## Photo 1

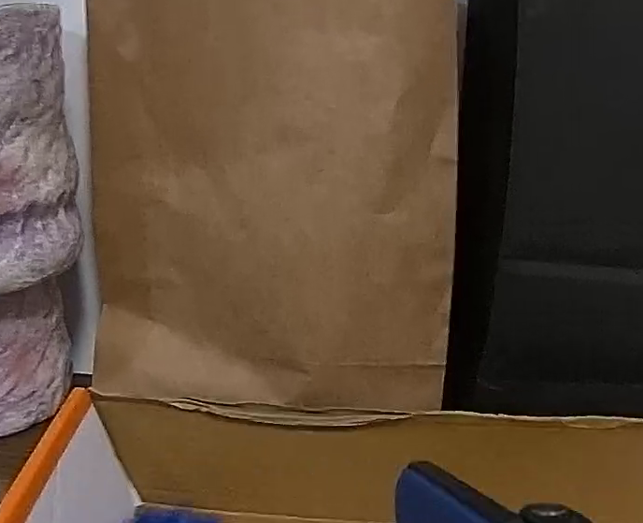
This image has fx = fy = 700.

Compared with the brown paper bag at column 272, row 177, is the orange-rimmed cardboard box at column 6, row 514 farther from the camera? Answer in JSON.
{"result": false}
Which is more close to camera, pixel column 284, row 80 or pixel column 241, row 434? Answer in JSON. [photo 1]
{"result": "pixel column 241, row 434"}
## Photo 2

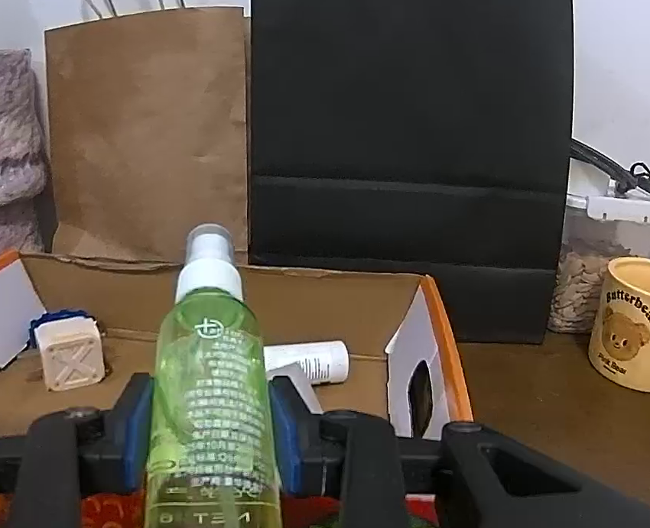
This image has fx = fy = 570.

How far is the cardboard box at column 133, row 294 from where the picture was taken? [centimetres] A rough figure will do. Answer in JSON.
{"result_cm": 43}
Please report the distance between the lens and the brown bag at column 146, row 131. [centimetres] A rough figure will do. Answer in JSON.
{"result_cm": 48}
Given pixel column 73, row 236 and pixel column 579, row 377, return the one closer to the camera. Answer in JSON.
{"result": "pixel column 579, row 377"}
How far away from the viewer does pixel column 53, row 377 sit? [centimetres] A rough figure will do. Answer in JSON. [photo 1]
{"result_cm": 39}
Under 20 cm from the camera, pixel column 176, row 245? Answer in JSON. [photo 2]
{"result": false}
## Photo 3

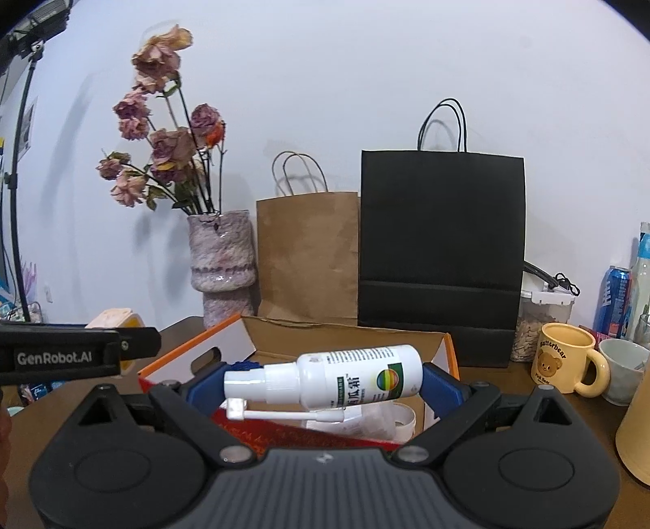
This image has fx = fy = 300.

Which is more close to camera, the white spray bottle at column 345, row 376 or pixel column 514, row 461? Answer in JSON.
{"result": "pixel column 514, row 461"}
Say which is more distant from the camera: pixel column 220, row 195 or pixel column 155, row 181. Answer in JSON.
{"result": "pixel column 220, row 195"}
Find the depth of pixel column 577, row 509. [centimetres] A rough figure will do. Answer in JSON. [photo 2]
{"result_cm": 7}
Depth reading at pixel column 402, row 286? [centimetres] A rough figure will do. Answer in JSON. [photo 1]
{"result_cm": 38}
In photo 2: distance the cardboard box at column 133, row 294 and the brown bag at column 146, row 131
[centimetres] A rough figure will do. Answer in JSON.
{"result_cm": 15}
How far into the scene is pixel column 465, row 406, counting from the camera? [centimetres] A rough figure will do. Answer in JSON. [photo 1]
{"result_cm": 36}
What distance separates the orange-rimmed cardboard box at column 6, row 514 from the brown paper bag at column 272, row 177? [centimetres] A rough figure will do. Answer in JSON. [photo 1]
{"result_cm": 22}
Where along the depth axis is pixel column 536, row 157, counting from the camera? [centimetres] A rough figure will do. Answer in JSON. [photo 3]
{"result_cm": 42}
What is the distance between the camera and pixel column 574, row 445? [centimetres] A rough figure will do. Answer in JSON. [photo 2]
{"result_cm": 33}
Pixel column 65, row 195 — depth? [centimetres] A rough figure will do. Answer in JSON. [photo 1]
{"result_cm": 36}
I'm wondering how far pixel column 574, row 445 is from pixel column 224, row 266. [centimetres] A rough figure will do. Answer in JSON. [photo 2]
{"result_cm": 28}
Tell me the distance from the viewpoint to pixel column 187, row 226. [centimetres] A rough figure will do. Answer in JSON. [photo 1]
{"result_cm": 38}
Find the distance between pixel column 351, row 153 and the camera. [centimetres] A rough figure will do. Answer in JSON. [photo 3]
{"result_cm": 52}
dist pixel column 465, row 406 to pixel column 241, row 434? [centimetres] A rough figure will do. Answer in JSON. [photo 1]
{"result_cm": 13}
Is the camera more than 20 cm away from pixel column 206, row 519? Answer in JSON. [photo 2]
{"result": false}
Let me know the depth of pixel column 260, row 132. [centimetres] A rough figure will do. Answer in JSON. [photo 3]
{"result_cm": 56}
